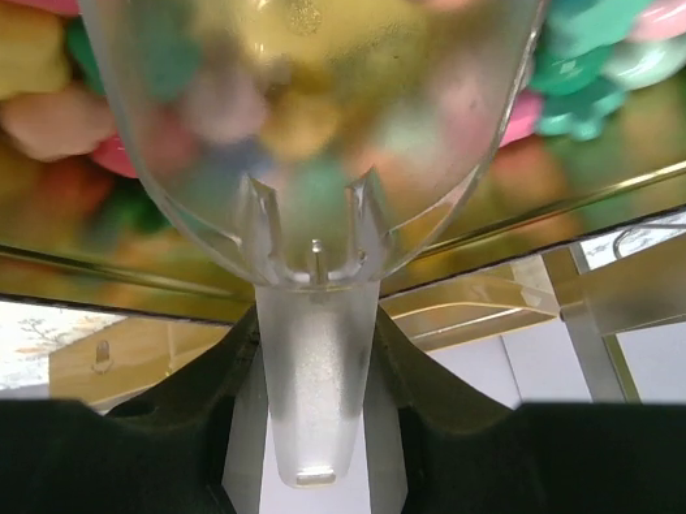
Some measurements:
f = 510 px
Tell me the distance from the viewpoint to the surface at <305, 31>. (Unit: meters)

The depth is 0.073 meters.

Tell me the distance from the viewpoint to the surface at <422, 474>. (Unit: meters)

The depth is 0.054 meters.

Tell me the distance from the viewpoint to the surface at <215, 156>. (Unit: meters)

The depth is 0.082 meters.

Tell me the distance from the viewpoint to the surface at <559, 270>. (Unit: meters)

The depth is 0.267 meters.

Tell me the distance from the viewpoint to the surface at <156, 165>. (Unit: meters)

The depth is 0.081 meters.

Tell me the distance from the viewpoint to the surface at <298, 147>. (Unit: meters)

The depth is 0.083 meters.

